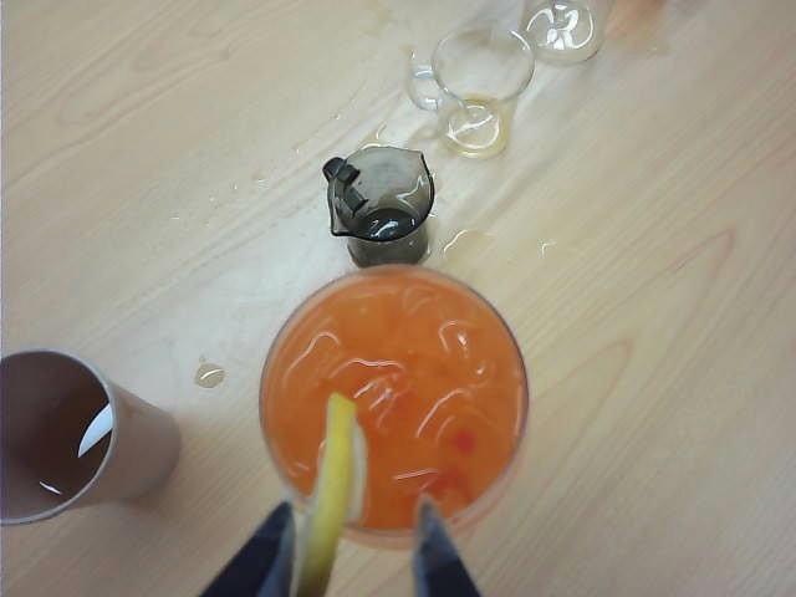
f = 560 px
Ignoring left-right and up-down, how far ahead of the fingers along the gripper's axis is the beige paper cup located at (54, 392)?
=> ~15.8 cm.
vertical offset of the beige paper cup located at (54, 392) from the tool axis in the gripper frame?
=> Down: 9.8 cm.
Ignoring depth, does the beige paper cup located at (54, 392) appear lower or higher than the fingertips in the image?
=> Higher.
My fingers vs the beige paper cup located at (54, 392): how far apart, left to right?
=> Left: 16.9 cm.
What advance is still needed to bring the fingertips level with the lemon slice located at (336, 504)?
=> ~0.8 cm.
